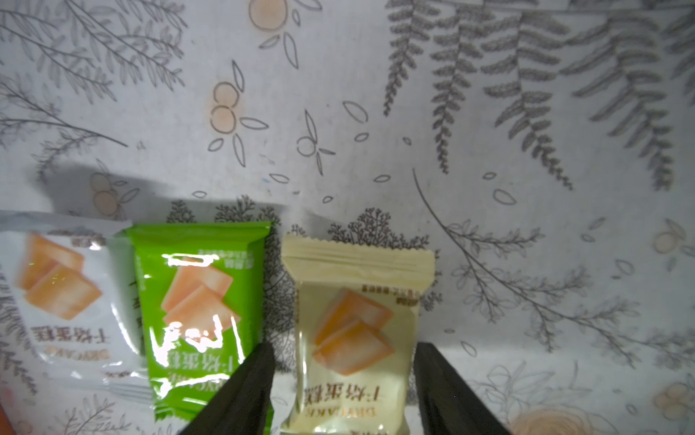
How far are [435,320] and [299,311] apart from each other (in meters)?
0.054

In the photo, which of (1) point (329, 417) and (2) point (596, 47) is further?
(1) point (329, 417)

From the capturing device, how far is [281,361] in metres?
0.108

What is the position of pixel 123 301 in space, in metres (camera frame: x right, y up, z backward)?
(-0.083, -0.030, -0.092)

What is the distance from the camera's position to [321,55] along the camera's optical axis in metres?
0.081

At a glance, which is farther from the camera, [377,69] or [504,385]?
[504,385]

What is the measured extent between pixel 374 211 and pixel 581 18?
0.083 m

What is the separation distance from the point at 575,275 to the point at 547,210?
0.027 meters

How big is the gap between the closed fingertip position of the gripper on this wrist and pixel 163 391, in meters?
0.074

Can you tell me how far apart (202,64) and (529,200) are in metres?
0.123

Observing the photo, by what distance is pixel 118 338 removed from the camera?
95 mm

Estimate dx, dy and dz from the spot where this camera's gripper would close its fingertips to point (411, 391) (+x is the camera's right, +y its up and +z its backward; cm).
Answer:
(2.9, -2.0, -1.0)

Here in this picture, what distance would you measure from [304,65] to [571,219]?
0.106 metres

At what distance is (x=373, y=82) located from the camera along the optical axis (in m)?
0.082

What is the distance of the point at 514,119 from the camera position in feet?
0.266

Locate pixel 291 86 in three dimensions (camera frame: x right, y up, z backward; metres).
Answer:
(-0.018, 0.042, -0.084)

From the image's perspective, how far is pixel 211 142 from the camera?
90 millimetres

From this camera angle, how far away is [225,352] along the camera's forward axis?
0.297 ft

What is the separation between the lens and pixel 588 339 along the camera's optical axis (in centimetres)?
9.5

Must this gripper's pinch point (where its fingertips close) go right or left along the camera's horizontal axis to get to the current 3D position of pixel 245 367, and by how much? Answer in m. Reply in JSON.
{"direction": "left", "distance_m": 0.032}

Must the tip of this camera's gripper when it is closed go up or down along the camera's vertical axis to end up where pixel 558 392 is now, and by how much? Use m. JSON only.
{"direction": "down", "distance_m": 0.017}

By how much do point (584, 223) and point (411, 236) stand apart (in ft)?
0.199

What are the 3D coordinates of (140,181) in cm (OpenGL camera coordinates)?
(-8.0, 1.3, -9.5)

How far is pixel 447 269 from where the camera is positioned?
9.3cm

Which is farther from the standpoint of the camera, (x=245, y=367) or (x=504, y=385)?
(x=504, y=385)
